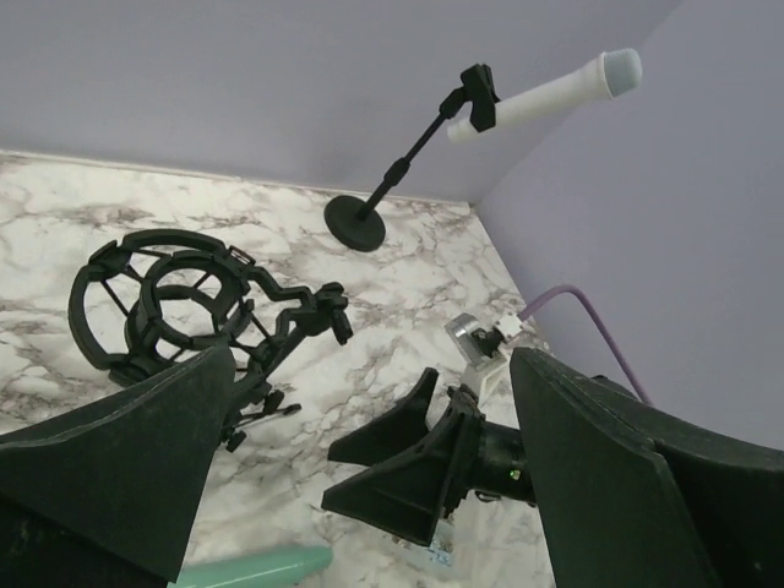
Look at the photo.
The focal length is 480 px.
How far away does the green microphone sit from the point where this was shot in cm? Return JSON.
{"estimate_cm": 44.0}

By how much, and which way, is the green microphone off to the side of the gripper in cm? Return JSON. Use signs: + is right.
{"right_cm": -9.3}

